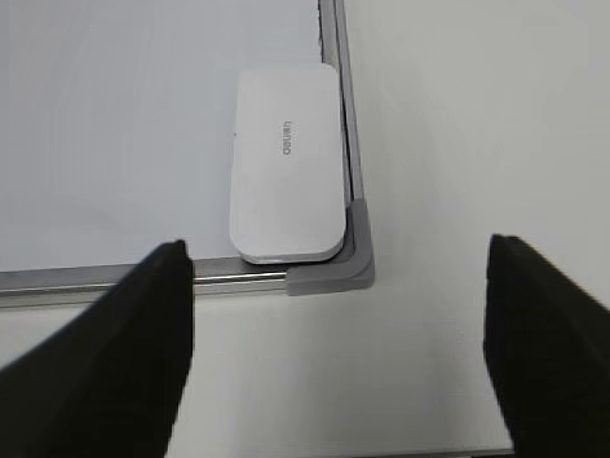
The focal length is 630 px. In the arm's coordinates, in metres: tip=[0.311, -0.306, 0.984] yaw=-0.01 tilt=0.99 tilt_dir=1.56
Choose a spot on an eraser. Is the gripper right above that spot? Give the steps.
Eraser: at (286, 163)
Going straight down, the gripper lands at: (327, 441)
Error right in the picture: about -0.022 m
Error up in the picture: about 0.140 m
Picture right, in the arm's axes = (cos(yaw), sin(yaw)) = (cos(-0.01), sin(-0.01)) = (1.000, -0.010)
Picture up, in the arm's axes = (-sin(yaw), cos(yaw)) = (0.010, 1.000)
Move = error right * picture right + error up * picture up = -0.022 * (1.000, -0.010) + 0.140 * (0.010, 1.000) = (-0.021, 0.140) m
Goal = tip + move = (0.311, -0.306) + (-0.021, 0.140) = (0.290, -0.166) m
Length of the move = sqrt((-0.021)^2 + 0.140^2) = 0.142 m
Lined up (within 0.02 m)? 0.142 >= 0.02, so no
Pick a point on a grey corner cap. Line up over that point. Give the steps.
Grey corner cap: at (352, 256)
Going straight down, the gripper lands at: (327, 441)
Error right in the picture: about 0.013 m
Error up in the picture: about 0.084 m
Picture right, in the arm's axes = (cos(yaw), sin(yaw)) = (cos(-0.01), sin(-0.01)) = (1.000, -0.010)
Picture up, in the arm's axes = (-sin(yaw), cos(yaw)) = (0.010, 1.000)
Move = error right * picture right + error up * picture up = 0.013 * (1.000, -0.010) + 0.084 * (0.010, 1.000) = (0.014, 0.084) m
Goal = tip + move = (0.311, -0.306) + (0.014, 0.084) = (0.325, -0.222) m
Length of the move = sqrt(0.014^2 + 0.084^2) = 0.085 m
Lined up already (within 0.02 m)? 0.085 >= 0.02, so no
